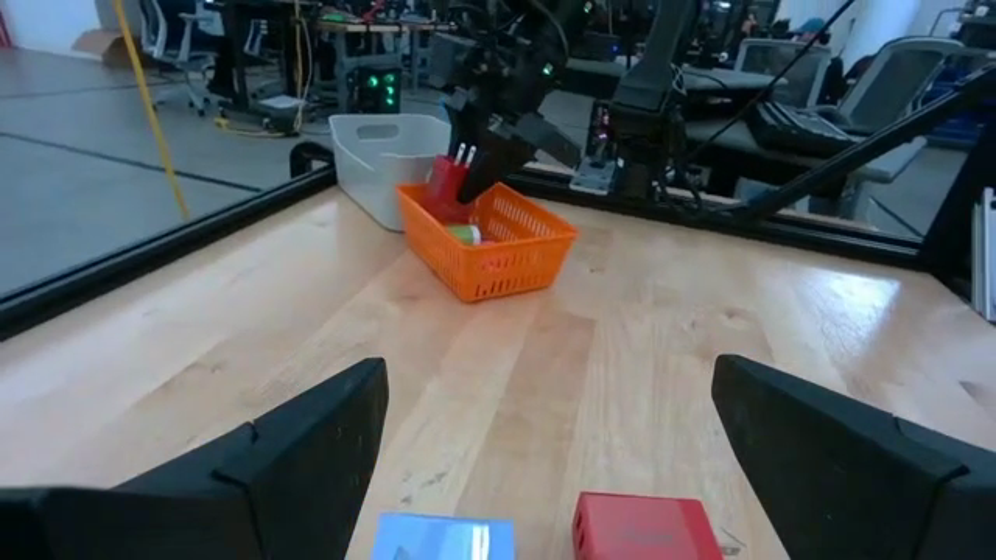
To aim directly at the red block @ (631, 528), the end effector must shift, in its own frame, down.
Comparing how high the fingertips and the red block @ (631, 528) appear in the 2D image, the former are higher.
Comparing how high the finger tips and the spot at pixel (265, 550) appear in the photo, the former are higher.
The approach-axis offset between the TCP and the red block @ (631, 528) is 6.6 centimeters.
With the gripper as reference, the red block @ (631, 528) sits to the right.
